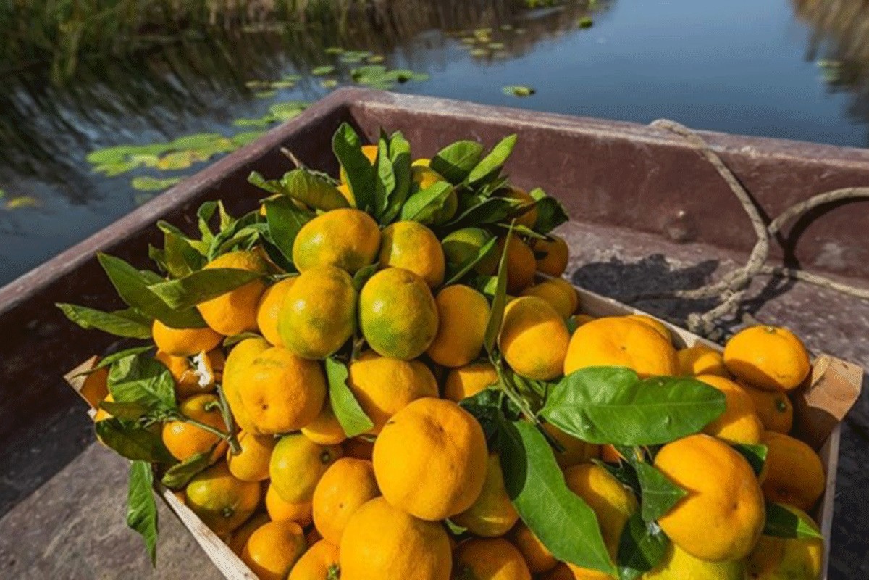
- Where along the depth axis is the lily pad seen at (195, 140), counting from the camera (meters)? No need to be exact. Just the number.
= 2.16
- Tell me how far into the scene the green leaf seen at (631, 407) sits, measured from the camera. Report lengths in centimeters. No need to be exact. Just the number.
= 44
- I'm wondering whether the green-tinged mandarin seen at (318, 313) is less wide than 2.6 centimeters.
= no
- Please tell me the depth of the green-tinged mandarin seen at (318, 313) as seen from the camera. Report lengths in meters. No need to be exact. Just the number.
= 0.48
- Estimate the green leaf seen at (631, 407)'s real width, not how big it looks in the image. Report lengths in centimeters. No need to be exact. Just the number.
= 4
